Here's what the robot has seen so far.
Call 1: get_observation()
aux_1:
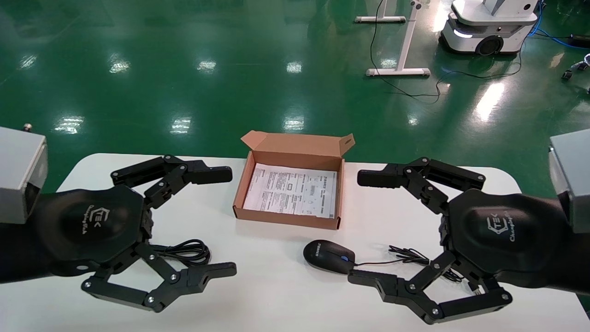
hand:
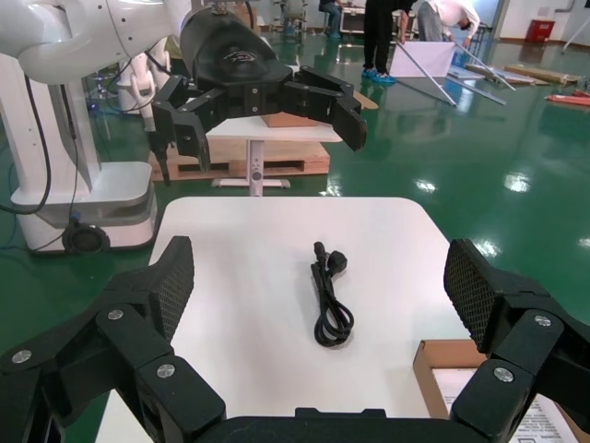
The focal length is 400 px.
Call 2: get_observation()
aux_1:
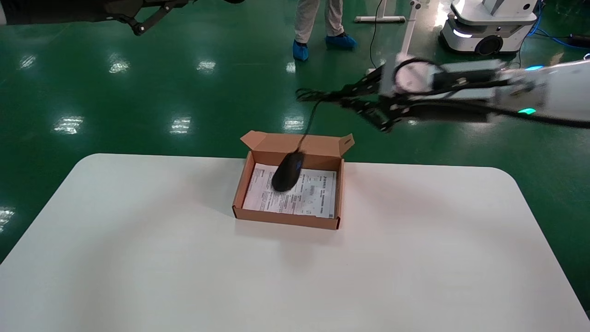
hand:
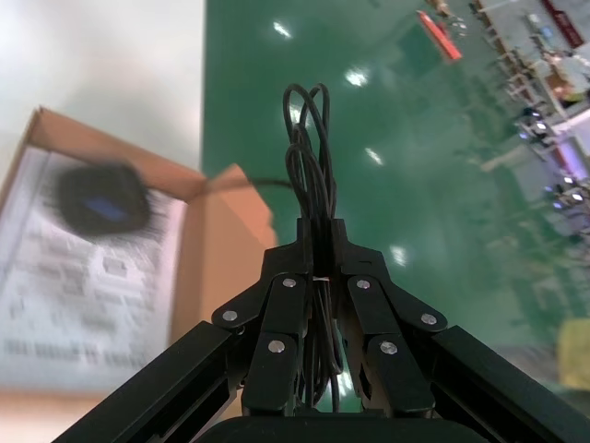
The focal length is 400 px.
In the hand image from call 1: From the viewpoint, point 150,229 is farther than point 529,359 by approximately 1.85 metres.
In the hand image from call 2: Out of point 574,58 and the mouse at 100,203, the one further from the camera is point 574,58.
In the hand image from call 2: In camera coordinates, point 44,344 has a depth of 0.33 metres.
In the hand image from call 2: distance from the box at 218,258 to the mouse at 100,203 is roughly 0.13 metres
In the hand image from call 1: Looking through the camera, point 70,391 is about 0.09 metres away.
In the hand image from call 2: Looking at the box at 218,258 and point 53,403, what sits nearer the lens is point 53,403.
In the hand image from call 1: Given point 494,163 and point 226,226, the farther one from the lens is point 494,163.
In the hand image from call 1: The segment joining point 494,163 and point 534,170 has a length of 0.27 metres.
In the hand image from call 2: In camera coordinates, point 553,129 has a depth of 5.33 metres.
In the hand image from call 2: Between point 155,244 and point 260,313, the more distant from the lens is point 155,244.
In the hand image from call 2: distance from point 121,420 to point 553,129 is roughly 6.43 metres
